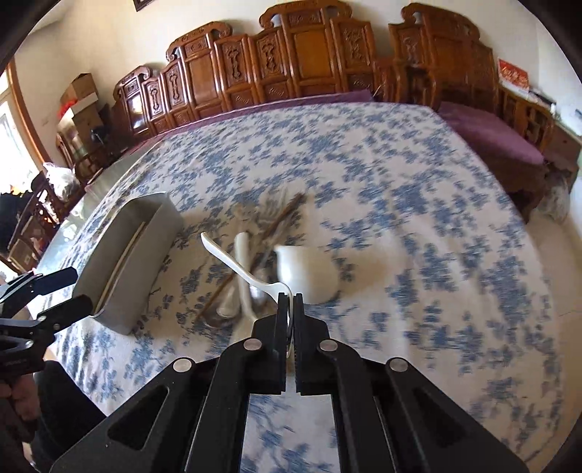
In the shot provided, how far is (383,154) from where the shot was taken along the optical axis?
0.337m

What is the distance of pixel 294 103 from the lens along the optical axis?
0.975 meters

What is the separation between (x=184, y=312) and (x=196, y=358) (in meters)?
0.056

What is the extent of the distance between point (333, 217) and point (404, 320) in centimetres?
14.5

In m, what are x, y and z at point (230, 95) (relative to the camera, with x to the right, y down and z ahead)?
(-0.367, -0.931, 1.125)

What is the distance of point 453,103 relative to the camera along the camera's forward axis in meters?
0.776

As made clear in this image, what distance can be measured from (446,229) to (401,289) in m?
0.105

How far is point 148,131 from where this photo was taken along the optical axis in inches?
53.61

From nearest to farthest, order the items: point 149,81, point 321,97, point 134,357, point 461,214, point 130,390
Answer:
point 130,390 < point 134,357 < point 461,214 < point 321,97 < point 149,81

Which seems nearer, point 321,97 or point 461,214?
point 461,214

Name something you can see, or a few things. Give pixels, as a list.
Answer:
- tray (127, 258)

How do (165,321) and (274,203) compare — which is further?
(274,203)

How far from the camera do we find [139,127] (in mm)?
1349

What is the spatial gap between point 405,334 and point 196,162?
508mm

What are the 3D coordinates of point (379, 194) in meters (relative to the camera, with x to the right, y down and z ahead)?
(0.119, -0.069, 0.276)

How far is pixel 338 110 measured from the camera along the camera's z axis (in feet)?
1.699

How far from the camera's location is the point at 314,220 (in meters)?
0.268

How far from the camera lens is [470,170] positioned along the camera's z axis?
0.277 meters
